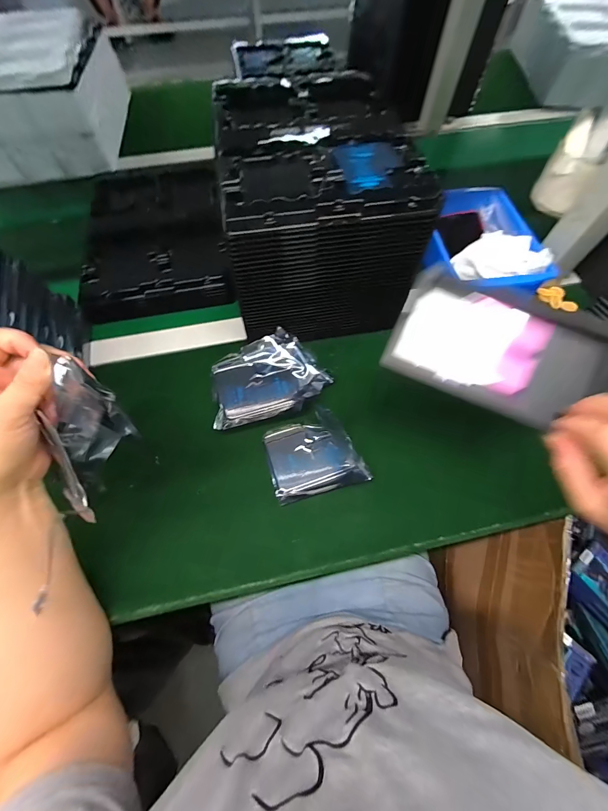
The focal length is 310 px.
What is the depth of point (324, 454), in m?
0.355
